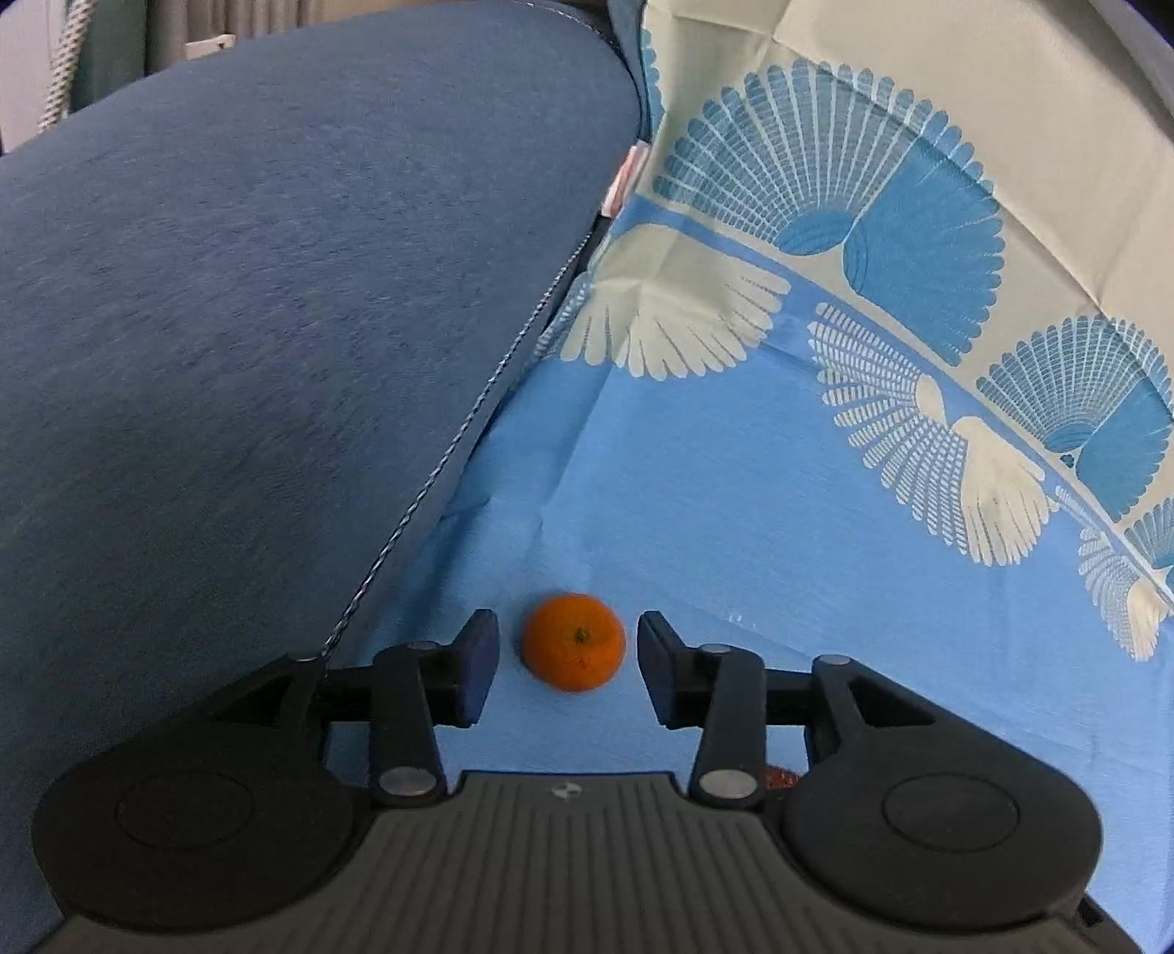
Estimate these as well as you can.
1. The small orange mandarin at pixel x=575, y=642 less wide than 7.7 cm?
yes
